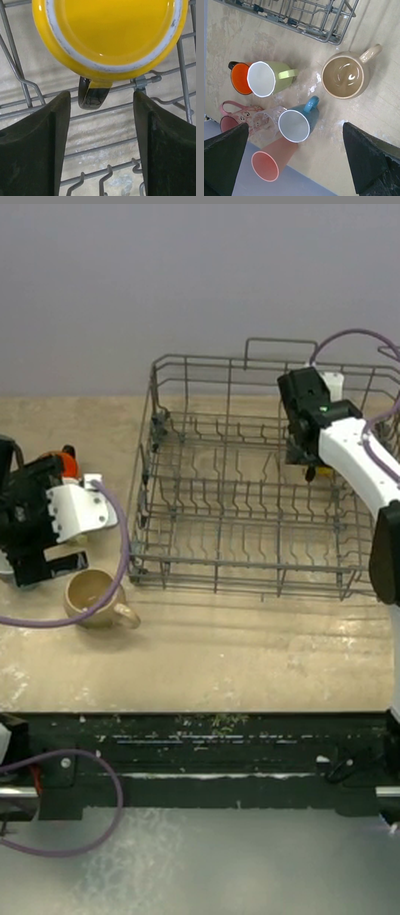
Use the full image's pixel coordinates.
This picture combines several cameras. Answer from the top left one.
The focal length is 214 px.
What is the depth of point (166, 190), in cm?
7.7
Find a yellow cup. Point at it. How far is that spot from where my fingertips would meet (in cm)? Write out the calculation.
Where the fingertips would meet: at (101, 95), depth ≈ 15.0 cm
Yellow cup: at (110, 5), depth ≈ 10.8 cm
Forward = object depth − fingertip depth = 10.8 − 15.0 = -4.2 cm
Right of the fingertips ≈ 0.5 cm
Down from the fingertips ≈ -5.0 cm
Distance = √(forward² + right² + down²) = √((-4.2)² + 0.5² + (-5.0)²) = 6.5 cm
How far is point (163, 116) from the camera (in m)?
0.096
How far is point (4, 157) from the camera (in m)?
0.051
